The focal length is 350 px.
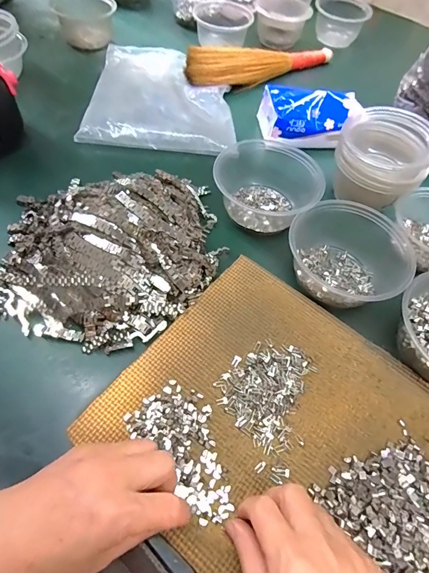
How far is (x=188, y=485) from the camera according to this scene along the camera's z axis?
290 mm

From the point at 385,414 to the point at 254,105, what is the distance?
0.54m

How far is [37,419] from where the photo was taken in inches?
12.51

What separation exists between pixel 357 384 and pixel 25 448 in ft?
1.03

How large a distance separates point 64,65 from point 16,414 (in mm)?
606

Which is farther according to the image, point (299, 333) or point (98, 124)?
point (98, 124)

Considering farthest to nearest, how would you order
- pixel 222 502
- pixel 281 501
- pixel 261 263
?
1. pixel 261 263
2. pixel 222 502
3. pixel 281 501

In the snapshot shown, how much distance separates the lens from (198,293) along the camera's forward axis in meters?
0.40

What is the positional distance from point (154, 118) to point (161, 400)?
0.42 meters

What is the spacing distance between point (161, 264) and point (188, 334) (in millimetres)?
79

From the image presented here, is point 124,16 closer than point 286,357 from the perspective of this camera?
No

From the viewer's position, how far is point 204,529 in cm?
27.7

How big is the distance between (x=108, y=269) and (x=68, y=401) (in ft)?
0.43

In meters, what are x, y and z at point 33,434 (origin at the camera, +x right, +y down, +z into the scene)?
(-0.159, 0.130, 0.311)

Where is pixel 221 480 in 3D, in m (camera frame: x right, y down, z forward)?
(0.006, 0.162, 0.296)

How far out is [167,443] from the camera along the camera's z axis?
0.30 m

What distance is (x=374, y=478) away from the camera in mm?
299

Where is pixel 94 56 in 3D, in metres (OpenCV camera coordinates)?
(-0.221, -0.424, 0.653)

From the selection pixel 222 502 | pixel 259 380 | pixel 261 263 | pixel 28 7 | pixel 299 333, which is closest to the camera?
pixel 222 502

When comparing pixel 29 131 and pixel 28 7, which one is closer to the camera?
pixel 29 131

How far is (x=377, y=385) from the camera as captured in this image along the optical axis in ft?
1.18

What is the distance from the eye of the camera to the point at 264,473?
0.30 metres

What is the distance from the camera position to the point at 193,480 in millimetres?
293
